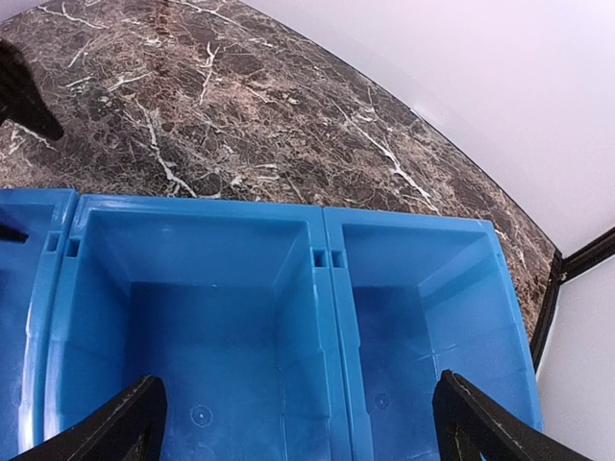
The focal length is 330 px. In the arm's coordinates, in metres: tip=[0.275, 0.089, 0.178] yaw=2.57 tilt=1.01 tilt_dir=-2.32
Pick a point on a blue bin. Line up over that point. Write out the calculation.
Blue bin: pixel (426, 302)
Going straight down, the gripper lands at: (244, 404)
Gap right in the picture ≈ 0.172 m
Gap up in the picture ≈ 0.094 m
Picture right, in the arm's axes = (cos(yaw), sin(yaw)) = (cos(2.57), sin(2.57)) = (-0.841, 0.541)
Picture up, in the arm's axes = (-sin(yaw), cos(yaw)) = (-0.541, -0.841)
Move = gap right × picture right + gap up × picture up = 0.172 × (-0.841, 0.541) + 0.094 × (-0.541, -0.841) = (-0.196, 0.014) m
Target = tip + move = (0.275, 0.089) + (-0.196, 0.014) = (0.079, 0.103) m
Distance to move = √((-0.196)² + 0.014²) = 0.196 m
Already lined up (within 0.02 m)? 0.196 ≥ 0.02, so no
